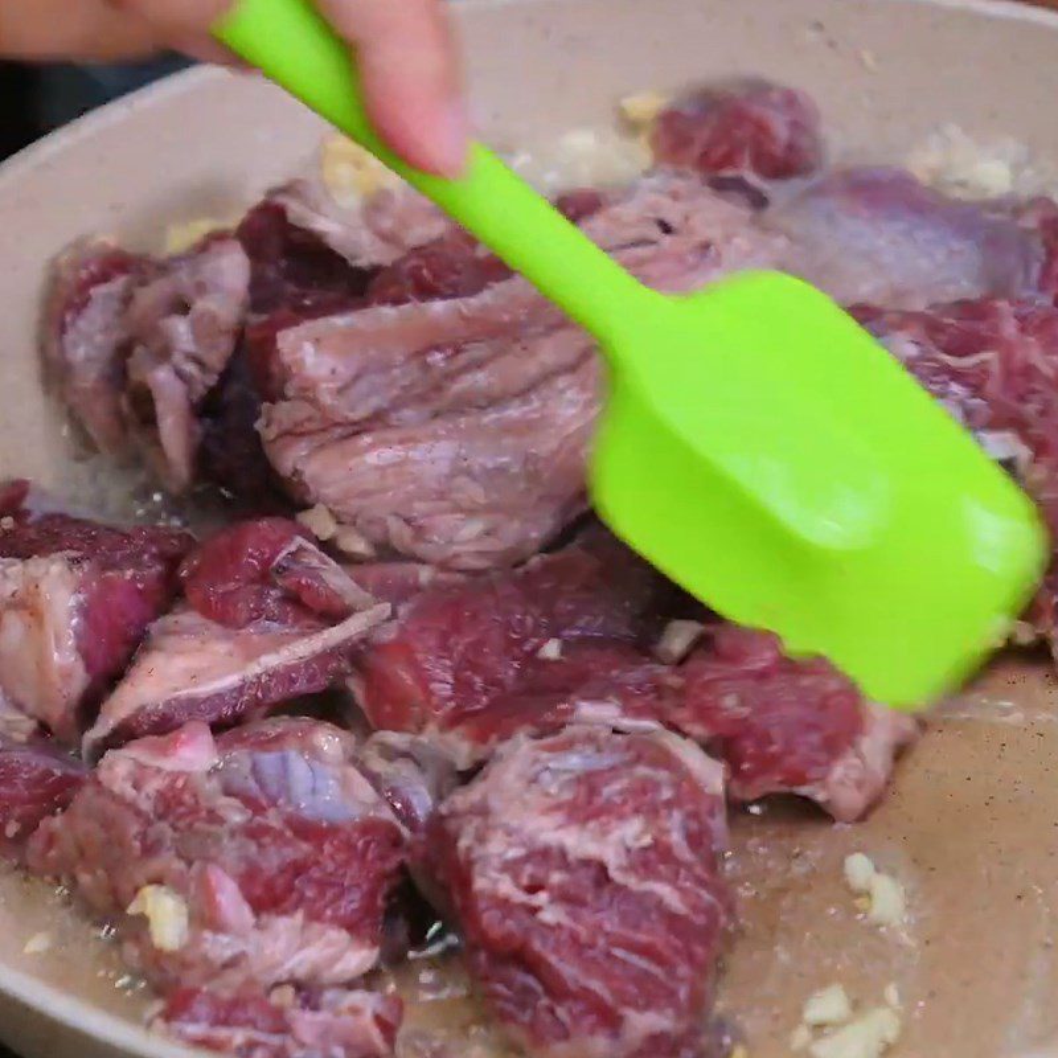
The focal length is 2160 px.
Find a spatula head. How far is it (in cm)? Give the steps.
Pixel: (813, 487)
Edge pixels: (623, 336), (1000, 638)
Span in the image = √((1000 − 623)² + (638 − 336)²) = 483 px
True span ≈ 8.2 cm
Distance = focal length × true span / span in the image = 2160 × 8.2 / 483 = 36.7 cm
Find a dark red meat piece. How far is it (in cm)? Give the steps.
Pixel: (237, 854)
Edge pixels: (44, 825), (398, 876)
Span in the image = √((398 − 44)² + (876 − 825)²) = 358 px
True span ≈ 5.6 cm
Distance = focal length × true span / span in the image = 2160 × 5.6 / 358 = 33.8 cm
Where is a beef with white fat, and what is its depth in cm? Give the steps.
Pixel: (620, 677)
Edge pixels: (382, 630), (914, 737)
Span in the image = √((914 − 382)² + (737 − 630)²) = 543 px
True span ≈ 9.1 cm
Distance = focal length × true span / span in the image = 2160 × 9.1 / 543 = 36.2 cm
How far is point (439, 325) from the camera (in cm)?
39.7
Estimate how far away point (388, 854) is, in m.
0.34
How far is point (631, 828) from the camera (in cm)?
33.4
